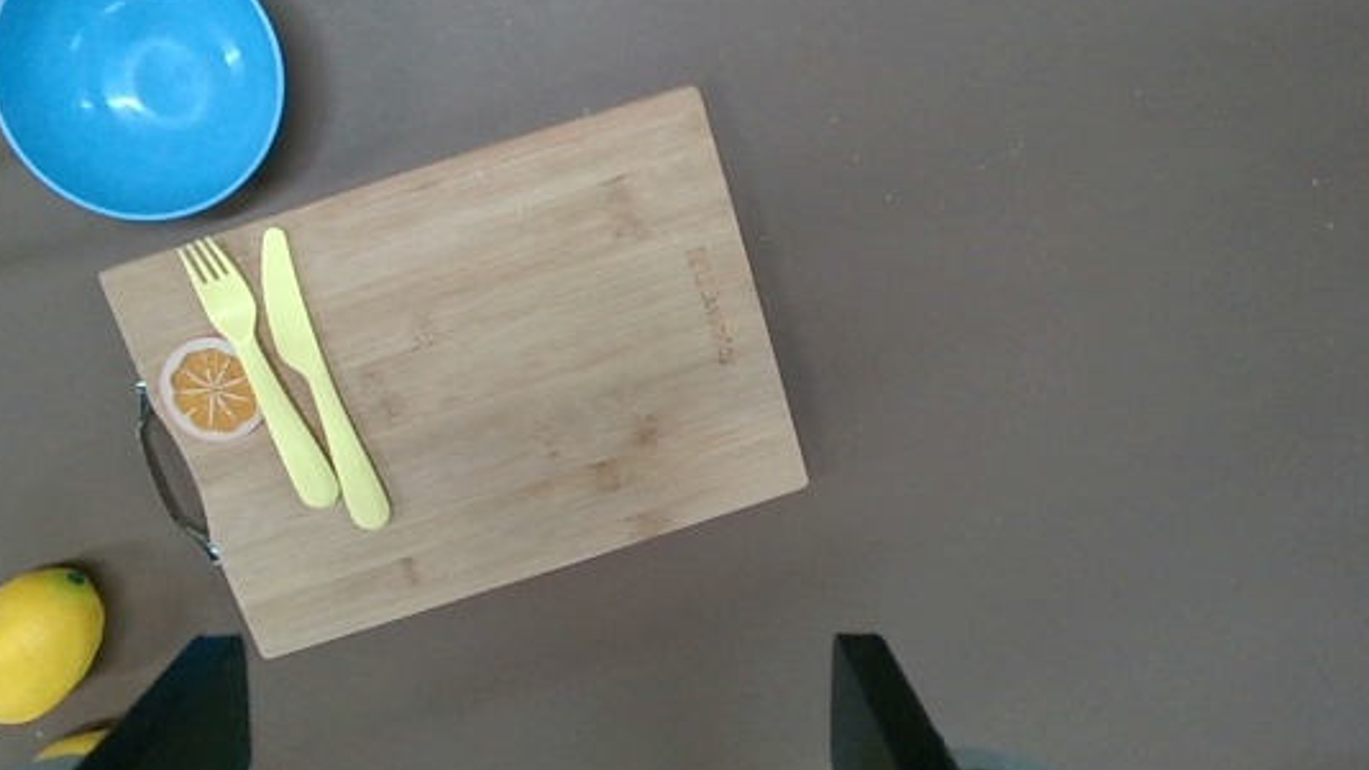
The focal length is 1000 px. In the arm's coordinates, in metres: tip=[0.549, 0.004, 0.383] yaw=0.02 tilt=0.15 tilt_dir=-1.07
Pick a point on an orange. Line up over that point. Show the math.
Orange: pixel (205, 392)
Spot straight below the gripper: (535, 245)
Offset right in the image ≈ -0.176 m
Offset up in the image ≈ -0.072 m
Image right, in the arm's axes = (cos(yaw), sin(yaw)) = (cos(0.02), sin(0.02)) = (1.000, 0.020)
Image up, in the arm's axes = (-sin(yaw), cos(yaw)) = (-0.020, 1.000)
Move = offset right × image right + offset up × image up = -0.176 × (1.000, 0.020) + (-0.072) × (-0.020, 1.000) = (-0.175, -0.076) m
New position = tip + move = (0.549, 0.004) + (-0.175, -0.076) = (0.374, -0.072) m
Length of the move = √((-0.175)² + (-0.076)²) = 0.191 m
Lined up to begin with (within 0.02 m)? 0.191 ≥ 0.02, so no
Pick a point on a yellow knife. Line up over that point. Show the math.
Yellow knife: pixel (298, 346)
Spot straight below the gripper: (535, 245)
Offset right in the image ≈ -0.127 m
Offset up in the image ≈ -0.048 m
Image right, in the arm's axes = (cos(yaw), sin(yaw)) = (cos(0.02), sin(0.02)) = (1.000, 0.020)
Image up, in the arm's axes = (-sin(yaw), cos(yaw)) = (-0.020, 1.000)
Move = offset right × image right + offset up × image up = -0.127 × (1.000, 0.020) + (-0.048) × (-0.020, 1.000) = (-0.126, -0.051) m
New position = tip + move = (0.549, 0.004) + (-0.126, -0.051) = (0.423, -0.047) m
Length of the move = √((-0.126)² + (-0.051)²) = 0.136 m
Lined up to begin with (within 0.02 m)? 0.136 ≥ 0.02, so no
